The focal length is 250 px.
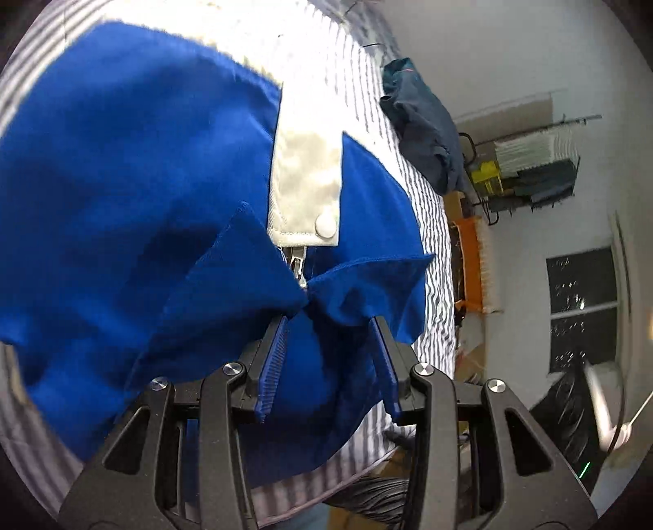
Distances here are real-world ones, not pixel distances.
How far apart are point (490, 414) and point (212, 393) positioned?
81mm

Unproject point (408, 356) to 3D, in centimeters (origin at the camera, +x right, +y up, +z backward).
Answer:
(3.1, -3.7, -8.5)

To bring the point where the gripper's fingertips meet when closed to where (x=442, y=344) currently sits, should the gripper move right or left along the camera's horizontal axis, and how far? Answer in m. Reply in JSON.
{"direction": "right", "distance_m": 0.244}

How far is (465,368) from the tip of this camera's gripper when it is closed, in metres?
2.477

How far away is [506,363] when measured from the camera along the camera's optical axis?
95.35 inches

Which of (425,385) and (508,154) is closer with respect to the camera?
(425,385)

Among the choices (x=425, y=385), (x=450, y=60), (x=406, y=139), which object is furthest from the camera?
(x=450, y=60)

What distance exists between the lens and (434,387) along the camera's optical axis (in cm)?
6.5

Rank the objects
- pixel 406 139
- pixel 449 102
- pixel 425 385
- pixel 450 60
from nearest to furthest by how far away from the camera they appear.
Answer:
pixel 425 385
pixel 406 139
pixel 450 60
pixel 449 102

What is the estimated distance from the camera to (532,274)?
246.2 centimetres

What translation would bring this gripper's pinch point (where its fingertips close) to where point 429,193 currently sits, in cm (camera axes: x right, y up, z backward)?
(23.0, 17.5, -38.4)

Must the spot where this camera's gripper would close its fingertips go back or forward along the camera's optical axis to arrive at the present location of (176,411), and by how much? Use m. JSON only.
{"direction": "back", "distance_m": 0.072}

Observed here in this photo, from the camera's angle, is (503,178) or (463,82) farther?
(503,178)

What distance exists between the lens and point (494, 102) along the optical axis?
1632mm

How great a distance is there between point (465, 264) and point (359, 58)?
1704 millimetres

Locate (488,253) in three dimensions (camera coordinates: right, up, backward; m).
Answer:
(1.337, 0.029, -1.768)

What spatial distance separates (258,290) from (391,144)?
0.412 meters

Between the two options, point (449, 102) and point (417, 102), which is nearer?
point (417, 102)

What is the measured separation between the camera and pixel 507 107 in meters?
1.618

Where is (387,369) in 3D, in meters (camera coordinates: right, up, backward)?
(0.022, -0.039, -0.080)

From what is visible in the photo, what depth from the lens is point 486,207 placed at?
268.4 cm

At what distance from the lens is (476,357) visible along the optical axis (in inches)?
91.63

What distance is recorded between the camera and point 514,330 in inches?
97.34

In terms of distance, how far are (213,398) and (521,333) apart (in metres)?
3.562

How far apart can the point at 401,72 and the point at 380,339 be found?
0.547 m

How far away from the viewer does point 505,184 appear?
2229 mm

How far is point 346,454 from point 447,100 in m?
2.516
